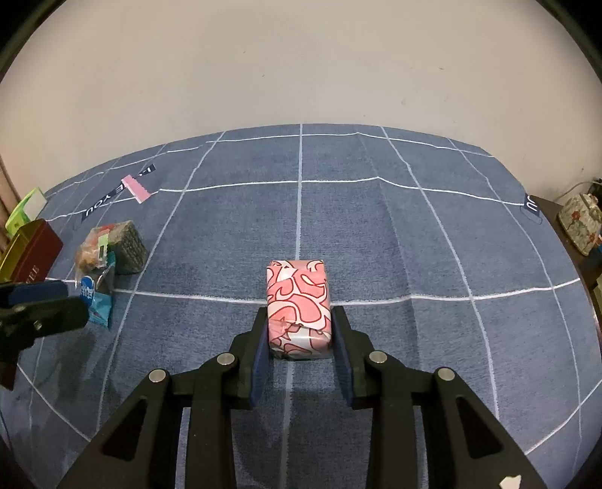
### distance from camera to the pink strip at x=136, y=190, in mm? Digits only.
240

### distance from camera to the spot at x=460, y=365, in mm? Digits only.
100

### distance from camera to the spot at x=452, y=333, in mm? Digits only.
114

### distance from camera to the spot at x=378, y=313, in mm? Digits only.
129

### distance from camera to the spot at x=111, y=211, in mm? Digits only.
216

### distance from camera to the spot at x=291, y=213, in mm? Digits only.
187

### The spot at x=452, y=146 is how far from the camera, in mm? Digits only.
281

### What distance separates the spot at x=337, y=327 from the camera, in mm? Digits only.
100

